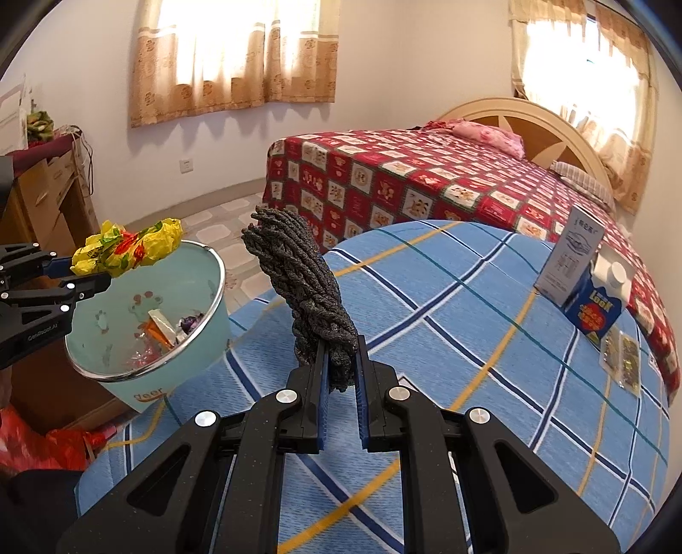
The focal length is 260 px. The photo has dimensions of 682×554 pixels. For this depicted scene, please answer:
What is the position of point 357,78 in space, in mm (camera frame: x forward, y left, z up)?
(1880, -184, 1830)

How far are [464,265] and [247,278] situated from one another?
3.356 ft

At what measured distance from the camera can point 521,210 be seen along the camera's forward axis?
52.0 centimetres

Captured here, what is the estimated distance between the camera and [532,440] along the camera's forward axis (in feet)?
0.442

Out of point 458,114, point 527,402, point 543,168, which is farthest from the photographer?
point 458,114

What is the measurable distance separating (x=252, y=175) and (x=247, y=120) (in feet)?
1.434

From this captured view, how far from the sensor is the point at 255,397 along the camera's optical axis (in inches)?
6.00

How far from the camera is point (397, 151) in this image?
80.7cm

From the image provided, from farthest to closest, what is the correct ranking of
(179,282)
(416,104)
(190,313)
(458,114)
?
(416,104)
(458,114)
(190,313)
(179,282)

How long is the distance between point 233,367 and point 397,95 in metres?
3.068

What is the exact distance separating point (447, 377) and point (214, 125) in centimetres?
182.0

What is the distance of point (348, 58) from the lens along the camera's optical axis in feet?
5.487

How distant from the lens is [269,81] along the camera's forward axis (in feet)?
4.341

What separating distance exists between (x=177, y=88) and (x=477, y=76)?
8.067ft

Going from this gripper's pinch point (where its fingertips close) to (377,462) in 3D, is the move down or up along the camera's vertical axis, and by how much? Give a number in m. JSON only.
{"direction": "down", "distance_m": 0.073}

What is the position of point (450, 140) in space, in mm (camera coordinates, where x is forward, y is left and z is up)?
(1427, -739, 907)

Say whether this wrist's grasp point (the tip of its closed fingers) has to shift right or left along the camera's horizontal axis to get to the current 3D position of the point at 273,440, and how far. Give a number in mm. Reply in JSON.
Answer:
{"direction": "left", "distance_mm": 17}

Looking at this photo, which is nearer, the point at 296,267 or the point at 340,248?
the point at 296,267

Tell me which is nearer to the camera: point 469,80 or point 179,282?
point 179,282

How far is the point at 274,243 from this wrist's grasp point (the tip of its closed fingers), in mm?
73

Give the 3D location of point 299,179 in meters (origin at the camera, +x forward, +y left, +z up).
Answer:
(0.955, 0.145, 0.387)

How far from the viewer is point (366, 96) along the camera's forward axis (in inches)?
81.77

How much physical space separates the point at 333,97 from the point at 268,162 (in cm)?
120.0

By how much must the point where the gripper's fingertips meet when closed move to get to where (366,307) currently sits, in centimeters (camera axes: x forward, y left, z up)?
(9.8, -2.5, 1.2)

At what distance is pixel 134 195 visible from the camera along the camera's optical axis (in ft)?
3.981

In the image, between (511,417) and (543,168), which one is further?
(543,168)

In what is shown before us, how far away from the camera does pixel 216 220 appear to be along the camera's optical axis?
5.066ft
